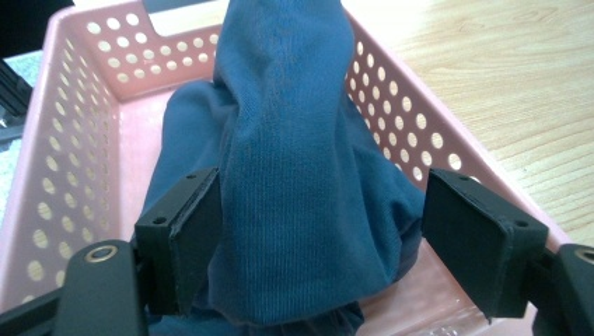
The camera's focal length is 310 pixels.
| the perforated basket wall at 56,140 z distance from camera | 17.4cm |
| pixel 395,256 z distance from camera | 12.3cm |
| the cloth at 301,174 z distance from camera | 10.1cm |
| pixel 531,80 z distance from camera | 28.9cm |
| pixel 126,191 z distance from camera | 23.2cm |
| pixel 328,165 z distance from camera | 10.2cm |
| depth to pixel 349,158 | 12.3cm |
| pixel 245,242 camera distance | 10.2cm |
